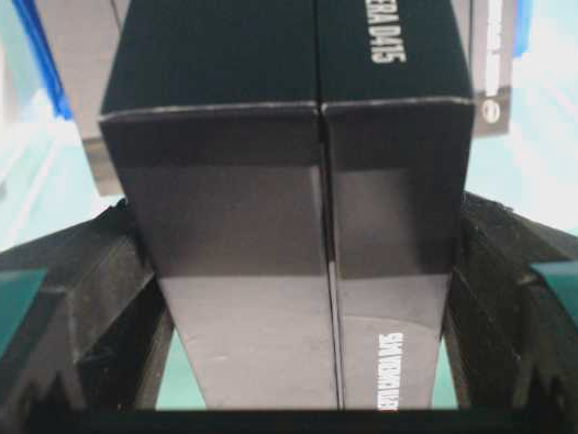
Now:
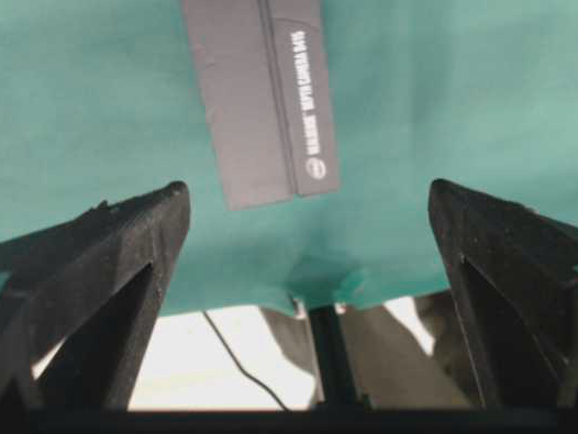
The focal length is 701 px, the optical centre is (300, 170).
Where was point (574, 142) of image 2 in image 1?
hidden
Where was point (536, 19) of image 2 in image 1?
hidden
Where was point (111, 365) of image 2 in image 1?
on the gripper
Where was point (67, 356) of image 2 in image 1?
on the gripper
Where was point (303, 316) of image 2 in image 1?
out of view
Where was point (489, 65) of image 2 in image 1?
hidden
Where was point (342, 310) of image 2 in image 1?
out of view
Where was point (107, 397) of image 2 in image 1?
on the gripper
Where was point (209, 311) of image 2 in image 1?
out of view
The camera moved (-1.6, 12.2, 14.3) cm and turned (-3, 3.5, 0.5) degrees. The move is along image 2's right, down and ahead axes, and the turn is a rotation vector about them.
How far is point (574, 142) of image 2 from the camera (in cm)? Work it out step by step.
Match in image 1: hidden, so can't triangulate
Depth ≈ 45.4 cm
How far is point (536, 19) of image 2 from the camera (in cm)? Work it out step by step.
Match in image 1: hidden, so can't triangulate
Depth ≈ 39.9 cm
